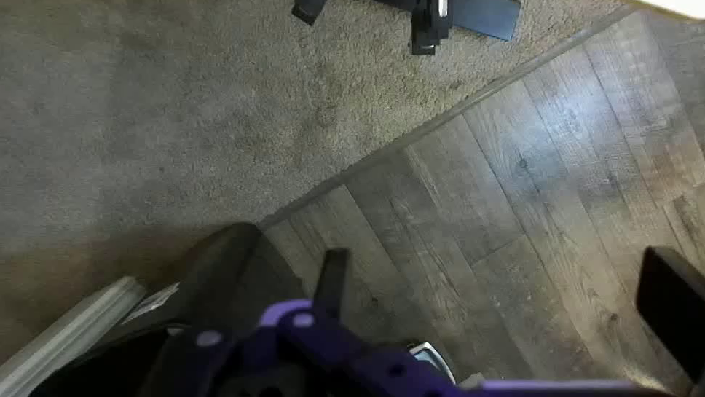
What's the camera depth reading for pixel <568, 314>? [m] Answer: It's about 1.30 m away.
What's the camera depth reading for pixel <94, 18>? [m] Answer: It's about 1.14 m away.
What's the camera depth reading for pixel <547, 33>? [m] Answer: It's about 1.17 m away.
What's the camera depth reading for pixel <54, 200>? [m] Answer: It's about 1.20 m away.
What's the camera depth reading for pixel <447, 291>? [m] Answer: It's about 1.28 m away.
